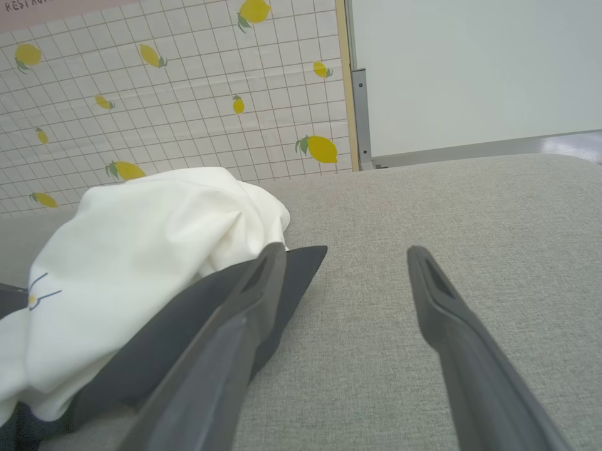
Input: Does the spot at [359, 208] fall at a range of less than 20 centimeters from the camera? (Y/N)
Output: N
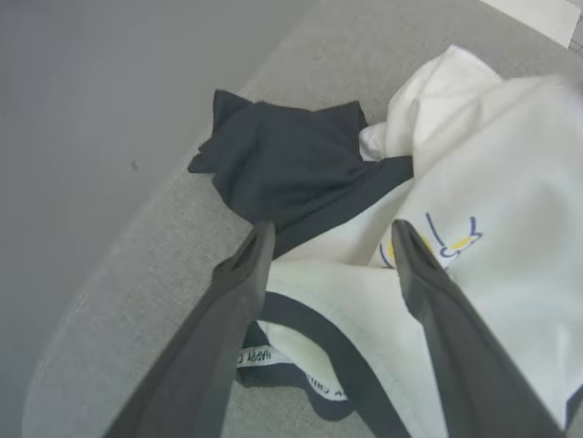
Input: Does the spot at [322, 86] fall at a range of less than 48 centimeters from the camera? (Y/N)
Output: Y
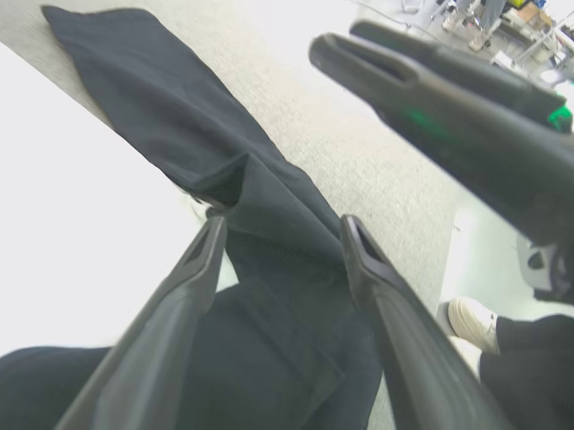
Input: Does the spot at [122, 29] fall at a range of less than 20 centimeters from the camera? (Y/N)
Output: N
